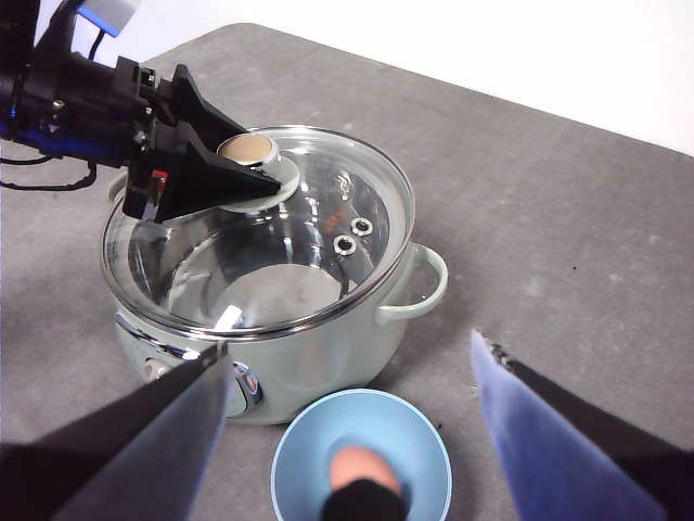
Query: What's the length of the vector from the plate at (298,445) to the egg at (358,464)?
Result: 45 mm
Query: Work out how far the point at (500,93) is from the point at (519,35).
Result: 98 mm
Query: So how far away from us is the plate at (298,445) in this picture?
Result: 354 mm
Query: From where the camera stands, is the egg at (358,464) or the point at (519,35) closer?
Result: the egg at (358,464)
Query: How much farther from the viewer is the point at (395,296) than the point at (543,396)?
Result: 256 mm
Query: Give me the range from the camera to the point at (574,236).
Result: 570 mm
